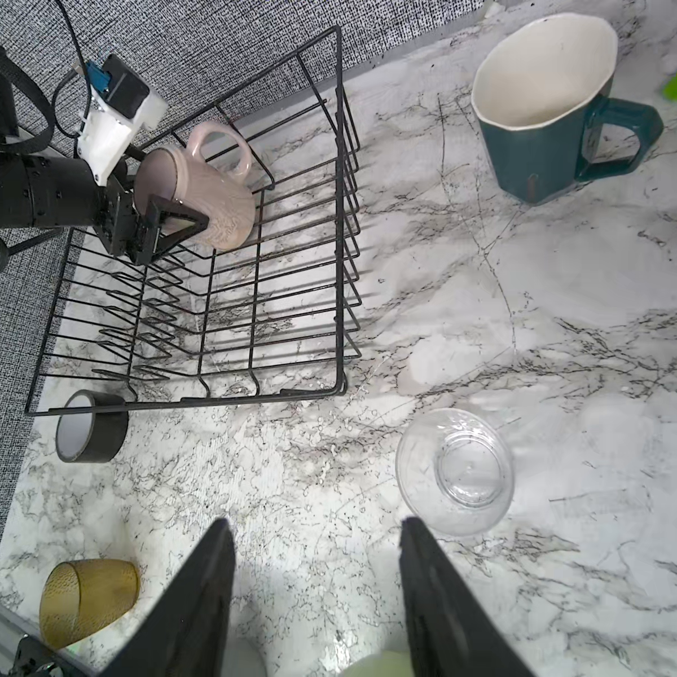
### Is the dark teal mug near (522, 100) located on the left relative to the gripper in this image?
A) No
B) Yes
A) No

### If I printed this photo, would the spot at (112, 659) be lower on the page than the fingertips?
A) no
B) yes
B) yes

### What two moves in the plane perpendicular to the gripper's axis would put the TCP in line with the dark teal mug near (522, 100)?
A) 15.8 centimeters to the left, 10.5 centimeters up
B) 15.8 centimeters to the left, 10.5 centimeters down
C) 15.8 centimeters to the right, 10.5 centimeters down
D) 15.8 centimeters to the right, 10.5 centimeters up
D) 15.8 centimeters to the right, 10.5 centimeters up

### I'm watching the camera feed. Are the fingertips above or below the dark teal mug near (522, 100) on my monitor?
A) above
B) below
B) below

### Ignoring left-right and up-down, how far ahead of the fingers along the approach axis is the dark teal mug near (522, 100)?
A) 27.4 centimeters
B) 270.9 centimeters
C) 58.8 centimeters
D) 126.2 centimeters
A) 27.4 centimeters

